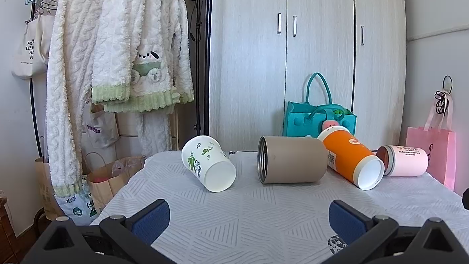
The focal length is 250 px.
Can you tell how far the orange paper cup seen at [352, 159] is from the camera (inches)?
It's 15.3 in away.
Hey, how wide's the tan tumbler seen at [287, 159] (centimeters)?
My estimate is 7.2 cm.
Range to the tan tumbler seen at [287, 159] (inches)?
Approximately 14.5 in.
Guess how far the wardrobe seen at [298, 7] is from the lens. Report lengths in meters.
1.007 m.
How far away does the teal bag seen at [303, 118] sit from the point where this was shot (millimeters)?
About 939 mm.
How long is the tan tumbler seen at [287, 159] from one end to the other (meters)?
around 0.116 m
